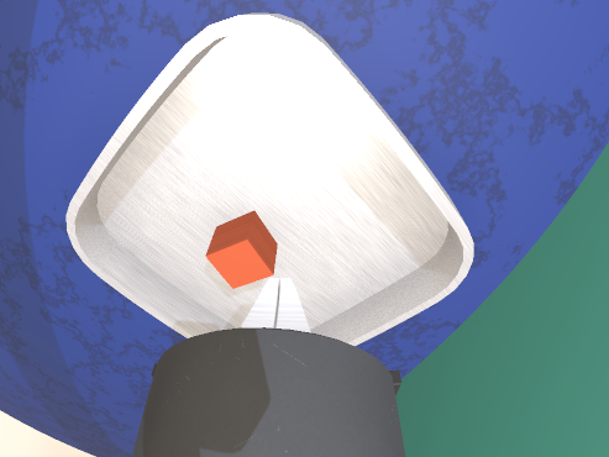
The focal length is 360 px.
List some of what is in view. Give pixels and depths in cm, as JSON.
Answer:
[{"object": "cube", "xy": [242, 250], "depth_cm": 19.2}, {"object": "tray", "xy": [277, 168], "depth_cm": 19.4}]

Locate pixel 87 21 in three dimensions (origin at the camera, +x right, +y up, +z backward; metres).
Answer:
(-0.120, 0.110, -0.145)

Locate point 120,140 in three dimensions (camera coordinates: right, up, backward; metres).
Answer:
(-0.089, 0.042, -0.153)

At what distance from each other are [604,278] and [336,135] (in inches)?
20.08

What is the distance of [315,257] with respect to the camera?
0.759ft

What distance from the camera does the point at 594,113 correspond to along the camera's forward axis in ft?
0.541

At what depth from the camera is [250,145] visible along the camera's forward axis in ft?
0.611

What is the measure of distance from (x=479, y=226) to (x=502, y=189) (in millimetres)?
30

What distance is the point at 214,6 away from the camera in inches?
5.71

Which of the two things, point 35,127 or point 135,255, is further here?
point 135,255

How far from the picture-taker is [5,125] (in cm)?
17.8

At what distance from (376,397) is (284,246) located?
151mm

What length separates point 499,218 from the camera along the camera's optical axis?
214 mm

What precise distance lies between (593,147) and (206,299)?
29.9 centimetres

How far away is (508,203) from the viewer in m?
0.207

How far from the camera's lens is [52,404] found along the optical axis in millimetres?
464
